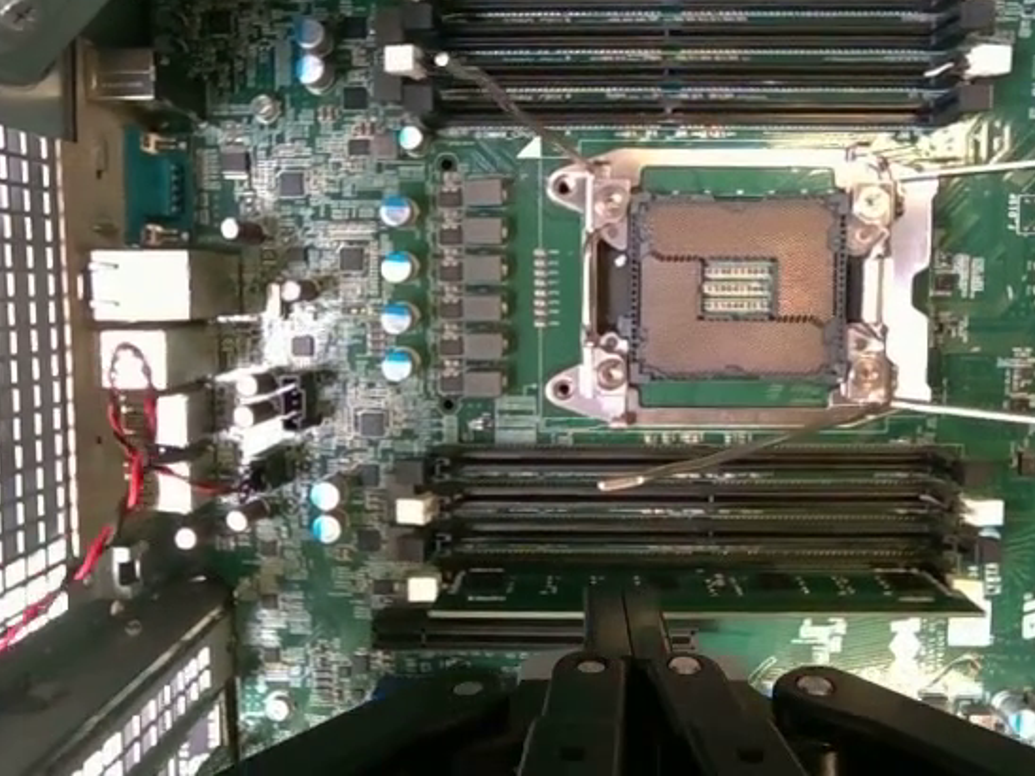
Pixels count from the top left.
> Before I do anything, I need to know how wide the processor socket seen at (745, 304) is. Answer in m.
Around 0.085 m, I'd say.
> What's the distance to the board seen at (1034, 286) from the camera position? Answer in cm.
I'd estimate 20.3 cm.
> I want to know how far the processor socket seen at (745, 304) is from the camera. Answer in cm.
20.5 cm or so.
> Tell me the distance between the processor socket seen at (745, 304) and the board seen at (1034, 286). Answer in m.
Straight line: 0.080 m.
